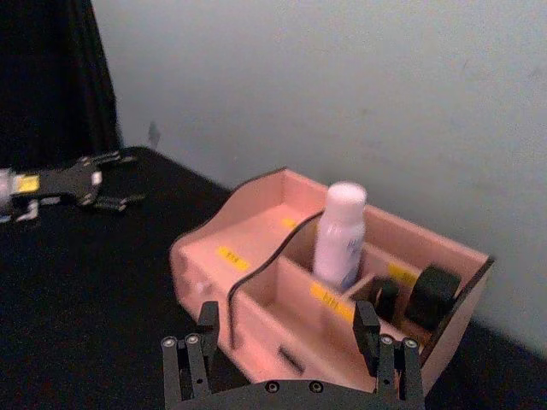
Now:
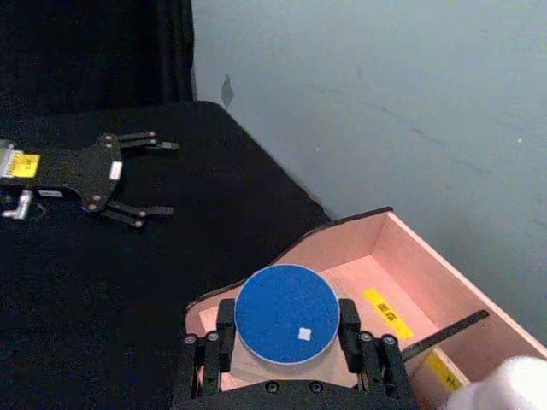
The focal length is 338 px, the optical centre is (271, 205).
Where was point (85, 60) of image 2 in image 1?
[18, 125]
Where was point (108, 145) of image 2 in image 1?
[87, 163]
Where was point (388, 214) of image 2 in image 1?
[285, 171]
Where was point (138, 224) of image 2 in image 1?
[121, 208]
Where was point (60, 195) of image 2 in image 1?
[58, 200]
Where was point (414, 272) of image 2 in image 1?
[308, 199]
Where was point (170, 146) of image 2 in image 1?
[130, 159]
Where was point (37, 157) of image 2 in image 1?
[36, 177]
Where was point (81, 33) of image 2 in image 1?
[12, 103]
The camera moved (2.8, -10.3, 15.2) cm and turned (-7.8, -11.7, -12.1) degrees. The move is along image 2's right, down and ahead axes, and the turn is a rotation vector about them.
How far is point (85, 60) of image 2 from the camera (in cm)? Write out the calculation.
Match in image 1: (18, 125)
Lens distortion: small
With the camera's turn undone = (18, 125) rotated by (7.8, 11.7, 12.1) degrees = (127, 45)
Parallax in x = 127 - 85 = 42 px
Pixels from centre = 127 - 271 = -144 px
Depth = (focal length * move right - pixels from centre * move ahead) / parallax = (338 * 2.8 - (-144) * 15.2) / 42 = (946.4 - (-2188.8)) / 42 = 3135.2 / 42 = 74.6 cm
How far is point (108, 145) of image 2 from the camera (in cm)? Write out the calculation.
Match in image 1: (87, 163)
Lens distortion: small
With the camera's turn undone = (87, 163) rotated by (7.8, 11.7, 12.1) degrees = (180, 92)
Parallax in x = 180 - 108 = 72 px
Pixels from centre = 180 - 271 = -91 px
Depth = (focal length * move right - pixels from centre * move ahead) / parallax = (338 * 2.8 - (-91) * 15.2) / 72 = (946.4 - (-1383.2)) / 72 = 2329.6 / 72 = 32.4 cm
